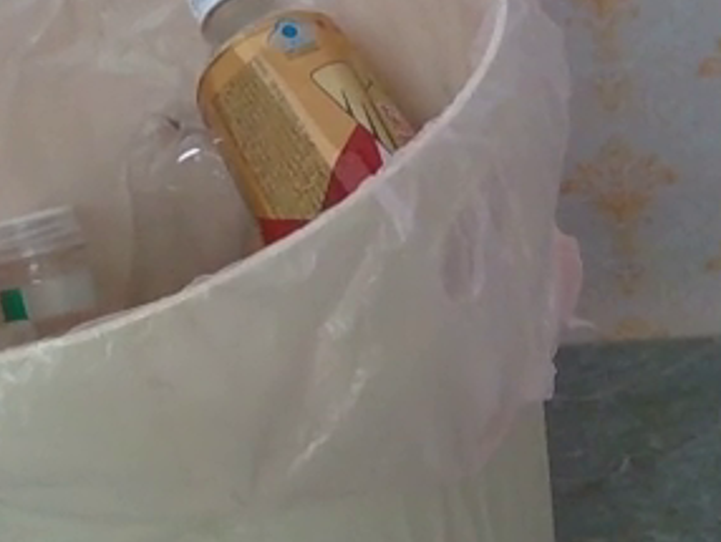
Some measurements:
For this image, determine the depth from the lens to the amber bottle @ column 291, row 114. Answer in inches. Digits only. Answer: 14.0
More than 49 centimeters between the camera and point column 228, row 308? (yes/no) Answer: No.
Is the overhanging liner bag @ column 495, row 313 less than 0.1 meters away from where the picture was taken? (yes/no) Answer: No.
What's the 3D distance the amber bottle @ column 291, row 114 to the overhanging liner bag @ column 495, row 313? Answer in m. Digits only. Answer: 0.138
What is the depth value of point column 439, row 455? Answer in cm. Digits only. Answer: 26.9
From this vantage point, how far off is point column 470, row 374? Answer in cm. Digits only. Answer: 25.4
